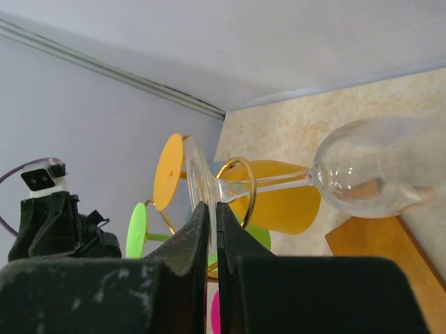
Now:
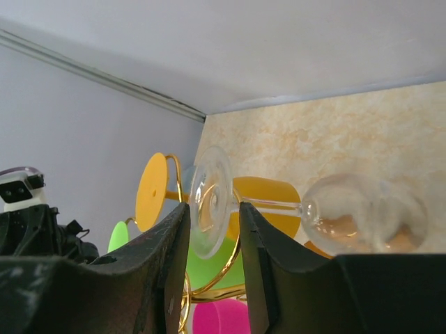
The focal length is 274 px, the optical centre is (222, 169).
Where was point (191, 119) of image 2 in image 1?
[211, 116]
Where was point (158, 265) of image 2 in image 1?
on the gripper
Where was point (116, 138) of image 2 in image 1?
[138, 135]
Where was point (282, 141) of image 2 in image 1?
[302, 134]
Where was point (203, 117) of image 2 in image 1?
[223, 115]
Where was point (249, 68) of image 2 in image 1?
[267, 60]
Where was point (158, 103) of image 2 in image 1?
[179, 101]
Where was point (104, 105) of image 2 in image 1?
[127, 103]
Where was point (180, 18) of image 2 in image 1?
[198, 10]
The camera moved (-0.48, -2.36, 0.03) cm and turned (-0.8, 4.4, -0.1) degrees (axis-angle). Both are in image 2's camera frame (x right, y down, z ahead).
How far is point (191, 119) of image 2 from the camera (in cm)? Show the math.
In image 1: (211, 116)
Lens distortion: small
With the camera's turn undone = (211, 116) rotated by (0.8, -4.4, 0.1) degrees = (190, 112)
Disparity in y = 112 - 119 = -7 px, too small to triangulate
Depth ≈ 100.3 cm
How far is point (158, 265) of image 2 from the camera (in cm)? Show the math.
In image 1: it moves with the camera, so can't triangulate
Depth ≈ 7.1 cm
